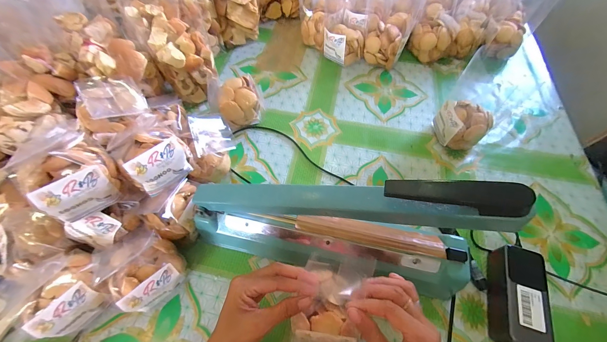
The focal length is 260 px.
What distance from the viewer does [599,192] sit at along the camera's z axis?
482 mm

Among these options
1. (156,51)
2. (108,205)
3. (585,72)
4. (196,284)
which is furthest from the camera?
(585,72)

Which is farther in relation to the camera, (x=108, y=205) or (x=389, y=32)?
(x=389, y=32)

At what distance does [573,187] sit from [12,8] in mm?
1020

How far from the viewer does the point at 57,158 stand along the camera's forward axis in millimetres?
318

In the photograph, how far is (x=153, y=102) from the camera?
49.6cm

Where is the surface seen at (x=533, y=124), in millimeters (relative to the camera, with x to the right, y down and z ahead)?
(497, -100, 565)

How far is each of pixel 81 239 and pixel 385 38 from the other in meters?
0.678

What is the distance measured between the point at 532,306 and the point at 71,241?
0.648m

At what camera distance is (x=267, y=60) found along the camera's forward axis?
67.2 cm

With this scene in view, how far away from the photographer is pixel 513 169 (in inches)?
20.04

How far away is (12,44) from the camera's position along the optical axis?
0.455m

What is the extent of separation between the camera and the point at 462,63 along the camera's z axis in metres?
0.668

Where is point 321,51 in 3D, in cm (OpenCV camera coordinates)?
(4.6, -30.7, 67.2)

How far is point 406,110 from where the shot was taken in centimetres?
58.6

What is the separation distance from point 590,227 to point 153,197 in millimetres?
717

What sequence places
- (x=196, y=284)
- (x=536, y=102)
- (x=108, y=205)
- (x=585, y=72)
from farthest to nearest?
(x=585, y=72) → (x=536, y=102) → (x=196, y=284) → (x=108, y=205)

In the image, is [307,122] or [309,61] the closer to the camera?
[307,122]

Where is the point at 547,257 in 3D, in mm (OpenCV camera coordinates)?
(397, 140, 426)

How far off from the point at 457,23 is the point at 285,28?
17.13 inches

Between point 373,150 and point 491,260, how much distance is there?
266 mm

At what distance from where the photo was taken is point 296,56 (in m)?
0.678

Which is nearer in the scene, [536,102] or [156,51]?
[156,51]
